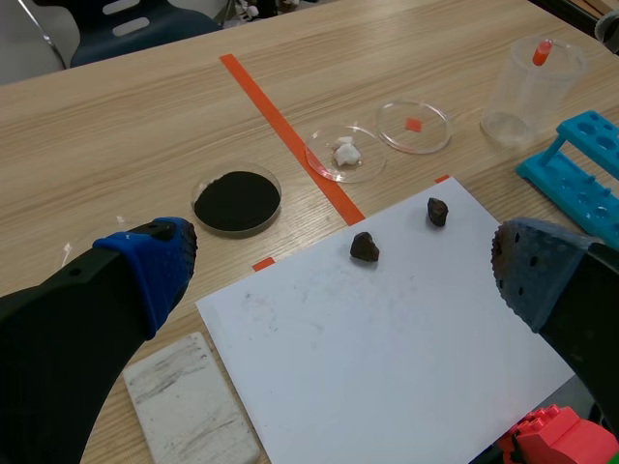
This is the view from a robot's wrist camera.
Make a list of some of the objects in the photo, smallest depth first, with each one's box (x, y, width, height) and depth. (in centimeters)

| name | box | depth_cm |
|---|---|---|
| red toy block | [498, 405, 121, 59] | 23.9 |
| white marble tile | [124, 333, 135, 131] | 26.3 |
| white paper sheet | [197, 179, 376, 285] | 31.3 |
| dark brown rock | [350, 232, 29, 30] | 34.2 |
| petri dish | [55, 216, 94, 52] | 34.5 |
| dark brown rock | [427, 198, 22, 29] | 37.0 |
| black powder | [193, 171, 87, 61] | 38.0 |
| blue test tube rack | [516, 111, 103, 137] | 38.5 |
| clear plastic cup | [481, 37, 106, 108] | 39.5 |
| white cotton piece | [334, 143, 27, 23] | 41.1 |
| petri dish | [306, 125, 80, 58] | 43.3 |
| white cotton piece | [333, 136, 22, 13] | 44.0 |
| petri dish | [376, 101, 76, 53] | 46.0 |
| orange square piece | [405, 118, 18, 14] | 46.3 |
| dark blue chair | [34, 0, 187, 68] | 108.5 |

